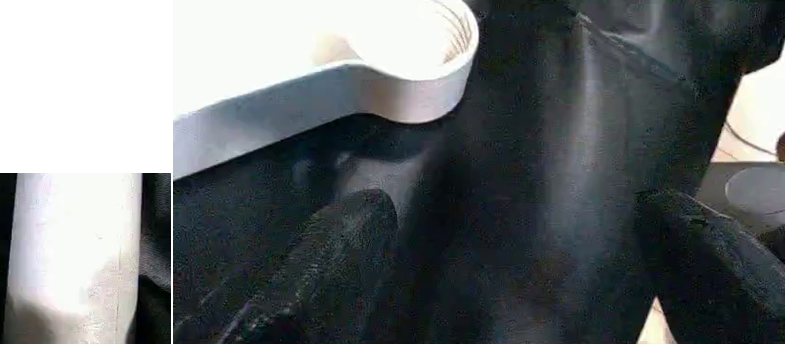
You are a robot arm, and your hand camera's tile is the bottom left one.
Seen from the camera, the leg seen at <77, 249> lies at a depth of 7.9 centimeters.
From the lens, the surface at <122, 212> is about 8.6 centimeters away.
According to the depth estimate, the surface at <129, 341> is 8.3 centimeters from the camera.
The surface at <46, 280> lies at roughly 7.7 centimeters from the camera.
